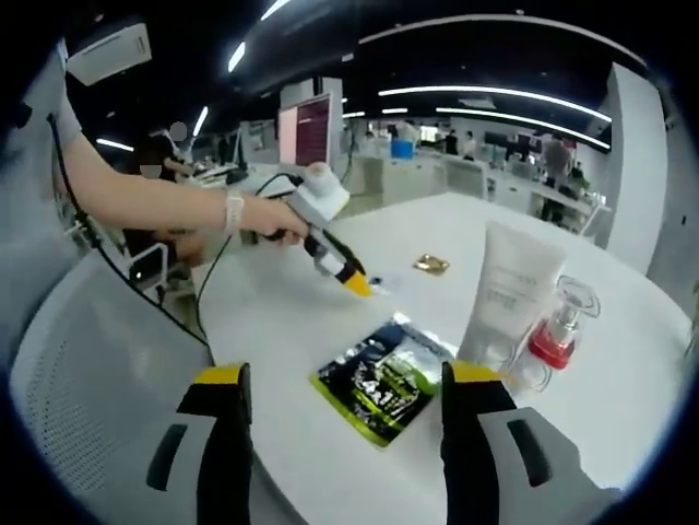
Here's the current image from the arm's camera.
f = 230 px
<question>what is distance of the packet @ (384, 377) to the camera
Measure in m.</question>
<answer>I'd say 0.235 meters.</answer>
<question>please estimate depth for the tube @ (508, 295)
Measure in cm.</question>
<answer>12.7 centimeters or so.</answer>
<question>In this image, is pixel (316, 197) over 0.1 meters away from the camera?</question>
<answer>yes</answer>
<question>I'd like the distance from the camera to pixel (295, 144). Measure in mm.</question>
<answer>Its depth is about 688 millimeters.</answer>
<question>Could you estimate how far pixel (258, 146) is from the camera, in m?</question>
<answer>Maybe 4.213 meters.</answer>
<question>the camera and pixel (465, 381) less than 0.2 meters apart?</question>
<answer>yes</answer>
